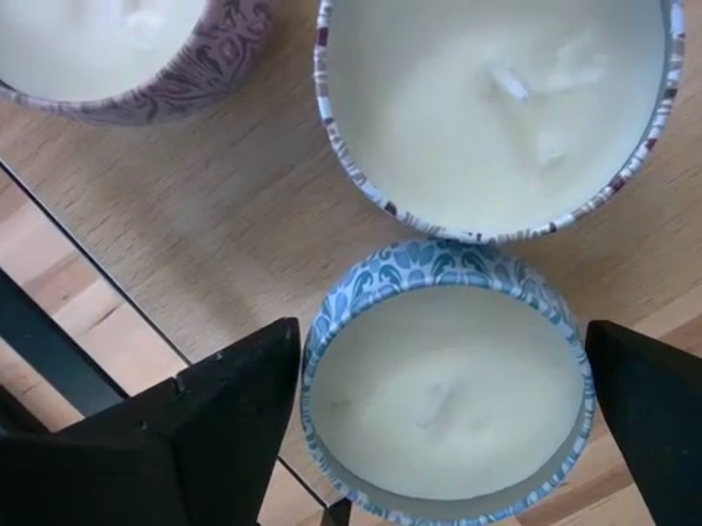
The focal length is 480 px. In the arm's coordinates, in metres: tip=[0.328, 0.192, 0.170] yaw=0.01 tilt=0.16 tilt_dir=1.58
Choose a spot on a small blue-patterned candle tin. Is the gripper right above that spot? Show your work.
Small blue-patterned candle tin: pixel (440, 383)
Spot straight below the gripper: (444, 349)
Gap right in the image ≈ -0.002 m
Gap up in the image ≈ -0.002 m
Image right, in the arm's axes = (cos(yaw), sin(yaw)) = (cos(0.01), sin(0.01)) = (1.000, 0.010)
Image up, in the arm's axes = (-sin(yaw), cos(yaw)) = (-0.010, 1.000)
Move = gap right × image right + gap up × image up = -0.002 × (1.000, 0.010) + (-0.002) × (-0.010, 1.000) = (-0.002, -0.002) m
Goal = tip + move = (0.328, 0.192) + (-0.002, -0.002) = (0.326, 0.190) m
Length of the move = √((-0.002)² + (-0.002)²) = 0.003 m
Lined up (within 0.02 m)? 0.003 < 0.02, so yes
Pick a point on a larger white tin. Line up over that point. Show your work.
Larger white tin: pixel (497, 108)
Spot straight below the gripper: (444, 349)
Gap right in the image ≈ 0.008 m
Gap up in the image ≈ 0.052 m
Image right, in the arm's axes = (cos(yaw), sin(yaw)) = (cos(0.01), sin(0.01)) = (1.000, 0.010)
Image up, in the arm's axes = (-sin(yaw), cos(yaw)) = (-0.010, 1.000)
Move = gap right × image right + gap up × image up = 0.008 × (1.000, 0.010) + 0.052 × (-0.010, 1.000) = (0.007, 0.052) m
Goal = tip + move = (0.328, 0.192) + (0.007, 0.052) = (0.335, 0.244) m
Length of the move = √(0.007² + 0.052²) = 0.052 m
Lined up before moving (within 0.02 m)? 0.052 ≥ 0.02, so no
